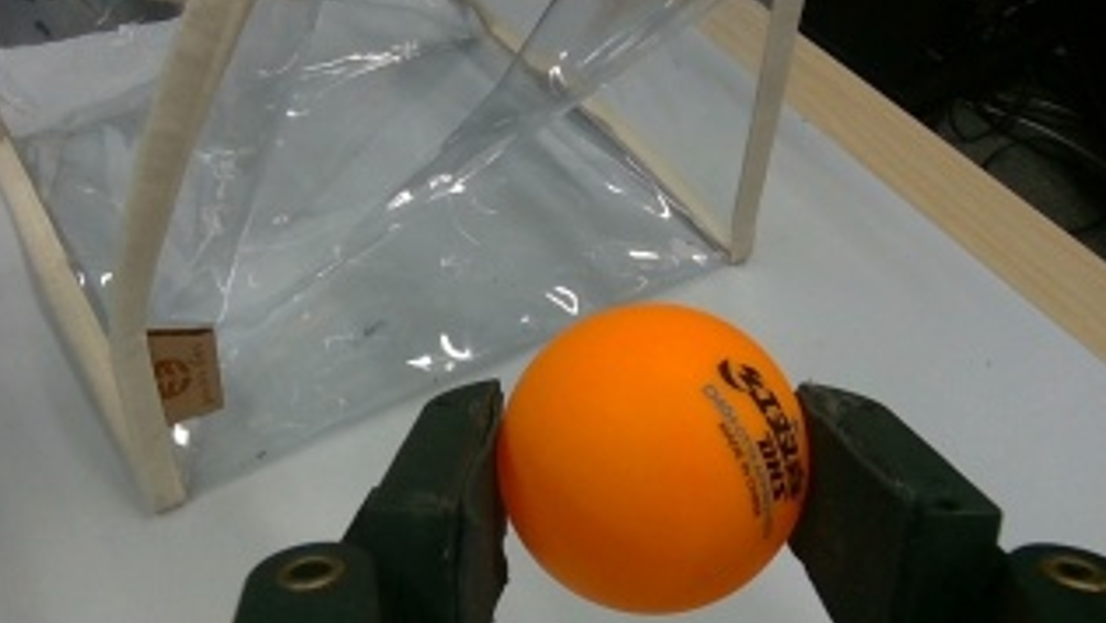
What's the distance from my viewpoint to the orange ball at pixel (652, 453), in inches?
approx. 2.7 inches
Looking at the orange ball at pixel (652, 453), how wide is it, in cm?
approx. 3.2 centimetres
